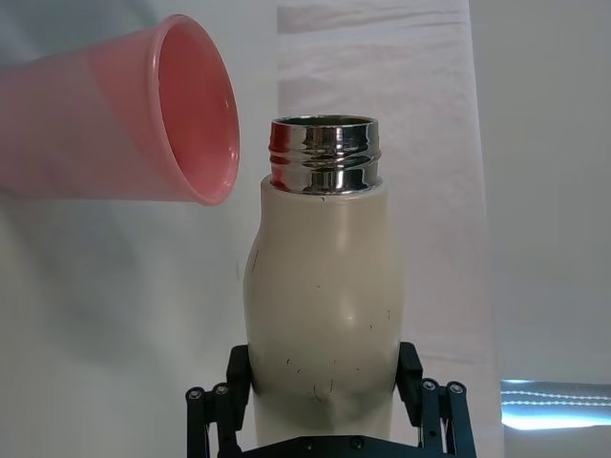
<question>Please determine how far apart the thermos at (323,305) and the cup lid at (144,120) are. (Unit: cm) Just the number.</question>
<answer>8.2</answer>
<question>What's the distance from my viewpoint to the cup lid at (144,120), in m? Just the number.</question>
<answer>0.112</answer>
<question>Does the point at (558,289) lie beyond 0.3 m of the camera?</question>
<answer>Yes.</answer>
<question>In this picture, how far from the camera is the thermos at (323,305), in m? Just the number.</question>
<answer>0.130</answer>
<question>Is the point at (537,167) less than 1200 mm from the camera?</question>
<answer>Yes.</answer>
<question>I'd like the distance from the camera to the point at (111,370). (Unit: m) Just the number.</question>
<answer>0.204</answer>
